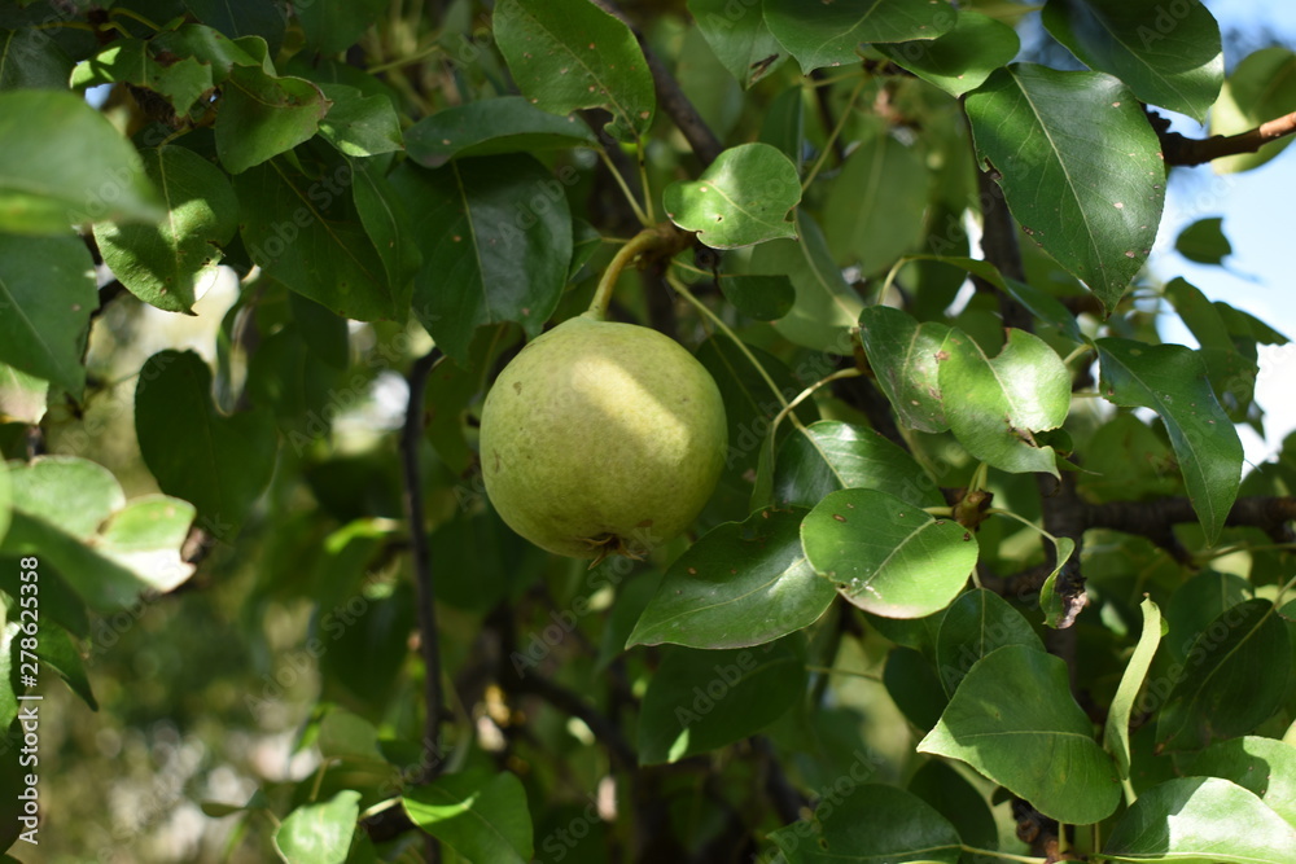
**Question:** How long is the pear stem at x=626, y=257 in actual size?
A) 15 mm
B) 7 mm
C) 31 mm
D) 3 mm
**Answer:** C

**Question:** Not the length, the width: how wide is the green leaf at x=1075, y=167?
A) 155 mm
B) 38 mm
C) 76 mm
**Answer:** B

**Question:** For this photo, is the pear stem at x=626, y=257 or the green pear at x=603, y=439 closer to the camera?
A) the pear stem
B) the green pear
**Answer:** B

